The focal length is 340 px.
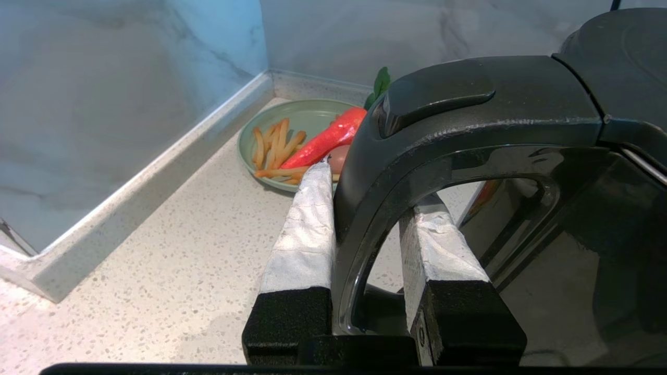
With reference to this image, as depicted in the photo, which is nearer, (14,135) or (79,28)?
(14,135)

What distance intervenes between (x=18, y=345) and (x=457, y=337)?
37.3 cm

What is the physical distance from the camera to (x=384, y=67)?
481 millimetres

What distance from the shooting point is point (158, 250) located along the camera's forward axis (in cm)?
35.3

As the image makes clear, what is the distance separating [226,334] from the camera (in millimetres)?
292

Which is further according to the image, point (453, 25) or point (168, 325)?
point (453, 25)

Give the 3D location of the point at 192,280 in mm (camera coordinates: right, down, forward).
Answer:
(-142, 88, 329)

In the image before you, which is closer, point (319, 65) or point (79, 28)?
point (79, 28)

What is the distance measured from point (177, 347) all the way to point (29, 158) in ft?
0.65

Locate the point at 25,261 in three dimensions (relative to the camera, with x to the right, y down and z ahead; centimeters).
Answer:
(-27.2, 6.1, 28.8)

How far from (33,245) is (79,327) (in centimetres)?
8.2

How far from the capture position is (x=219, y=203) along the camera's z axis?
0.41 metres

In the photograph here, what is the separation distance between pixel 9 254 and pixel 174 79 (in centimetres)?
23.5

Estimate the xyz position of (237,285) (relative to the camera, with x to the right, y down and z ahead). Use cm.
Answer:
(-9.7, 9.2, 32.8)

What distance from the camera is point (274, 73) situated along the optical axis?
0.56 m

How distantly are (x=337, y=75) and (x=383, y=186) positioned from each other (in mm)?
458

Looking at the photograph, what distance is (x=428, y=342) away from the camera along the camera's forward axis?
0.08 meters

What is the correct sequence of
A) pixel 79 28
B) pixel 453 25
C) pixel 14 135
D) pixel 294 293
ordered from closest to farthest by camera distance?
pixel 294 293, pixel 14 135, pixel 79 28, pixel 453 25

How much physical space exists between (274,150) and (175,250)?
0.587 ft

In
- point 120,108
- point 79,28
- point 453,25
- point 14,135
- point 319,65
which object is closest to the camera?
point 14,135

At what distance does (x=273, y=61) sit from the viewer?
1.794 ft

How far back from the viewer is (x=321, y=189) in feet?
0.38

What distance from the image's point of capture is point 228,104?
1.617 feet
